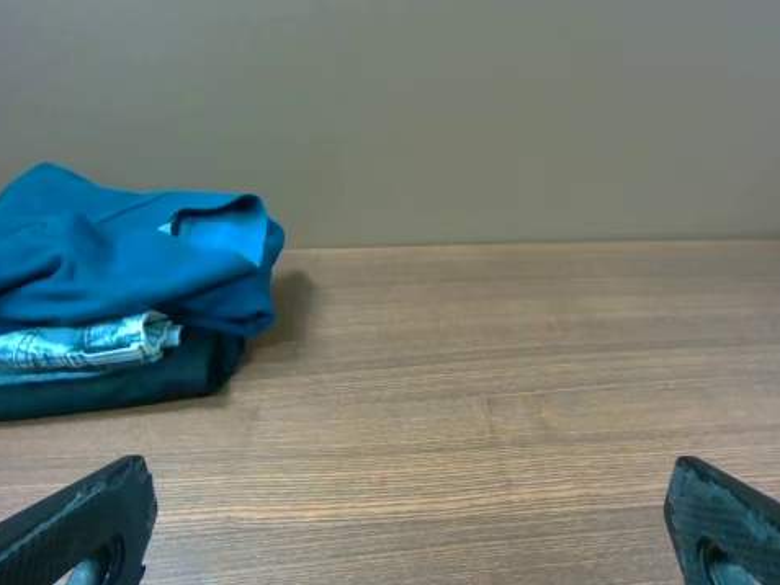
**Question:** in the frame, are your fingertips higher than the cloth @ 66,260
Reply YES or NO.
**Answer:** NO.

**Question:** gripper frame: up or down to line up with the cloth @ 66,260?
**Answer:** It's down.

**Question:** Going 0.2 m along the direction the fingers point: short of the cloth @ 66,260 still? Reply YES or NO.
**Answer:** YES

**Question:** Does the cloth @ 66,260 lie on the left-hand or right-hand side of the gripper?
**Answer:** Looks like left.

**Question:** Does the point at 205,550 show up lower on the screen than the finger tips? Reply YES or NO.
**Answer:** YES.

